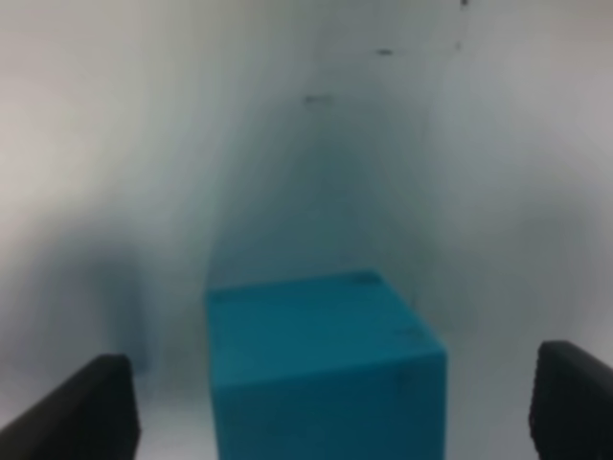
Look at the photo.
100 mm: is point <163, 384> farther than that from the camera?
yes
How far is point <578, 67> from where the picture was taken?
approximately 132 mm
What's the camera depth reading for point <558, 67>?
approximately 131 mm
